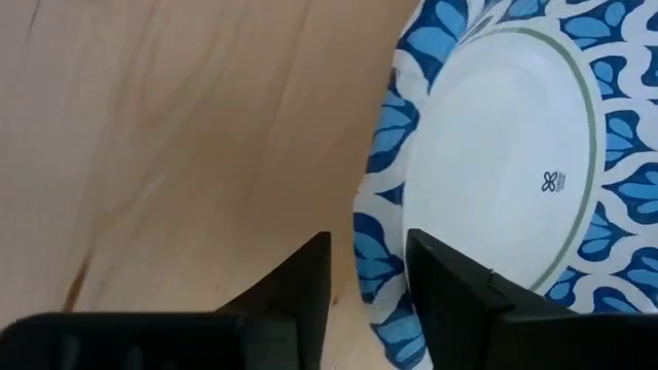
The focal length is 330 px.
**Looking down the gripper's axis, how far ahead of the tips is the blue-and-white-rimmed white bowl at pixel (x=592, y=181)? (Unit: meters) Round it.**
0.07 m

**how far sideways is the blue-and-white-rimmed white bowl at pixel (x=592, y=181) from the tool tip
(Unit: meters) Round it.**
0.13 m to the right

